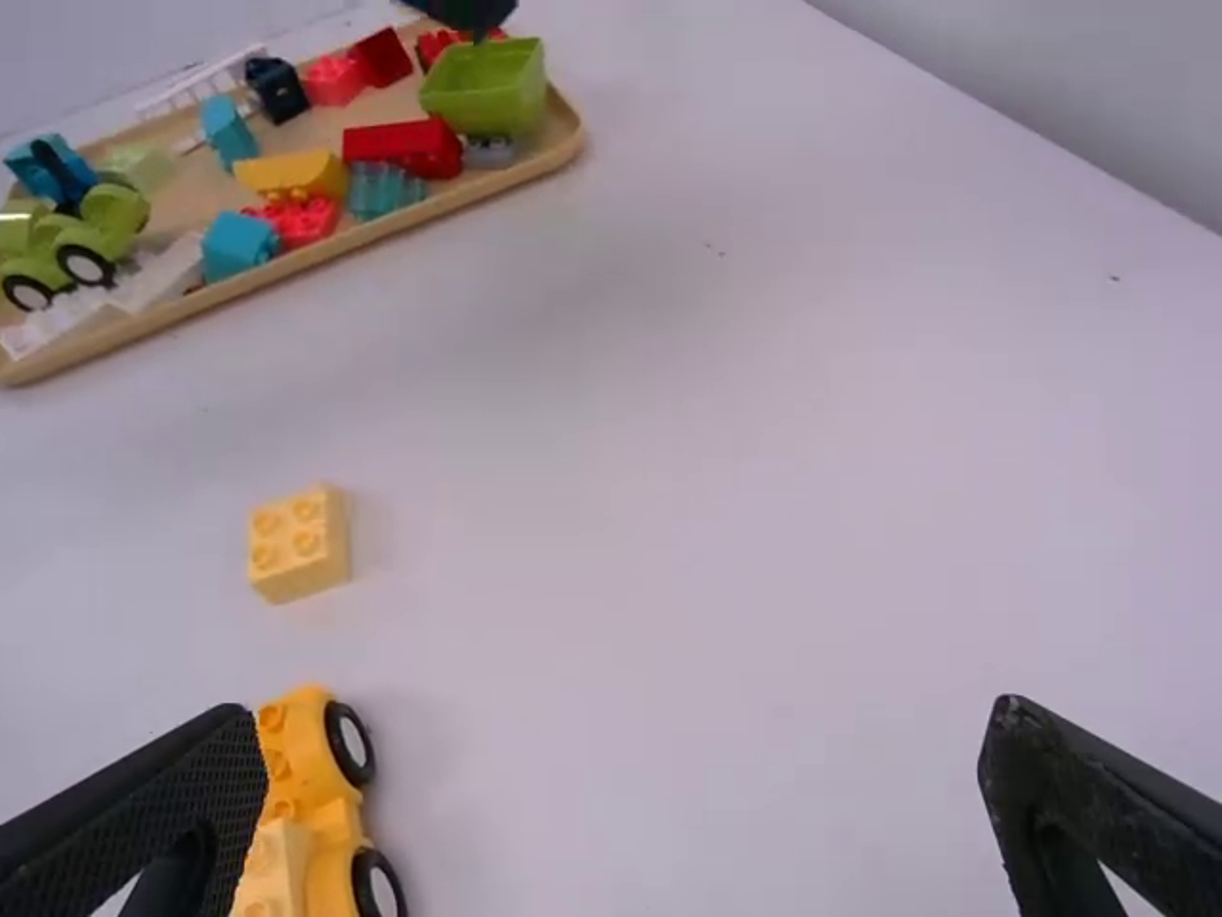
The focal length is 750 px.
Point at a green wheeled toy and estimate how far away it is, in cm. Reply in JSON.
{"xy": [84, 245], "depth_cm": 41.2}
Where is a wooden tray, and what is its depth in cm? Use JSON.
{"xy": [569, 142], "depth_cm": 43.7}
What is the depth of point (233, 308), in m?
0.418
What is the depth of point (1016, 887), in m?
0.086
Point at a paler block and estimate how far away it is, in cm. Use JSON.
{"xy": [273, 875], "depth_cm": 18.9}
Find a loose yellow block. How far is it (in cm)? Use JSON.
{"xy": [296, 543], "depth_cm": 27.9}
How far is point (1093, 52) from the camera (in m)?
0.365
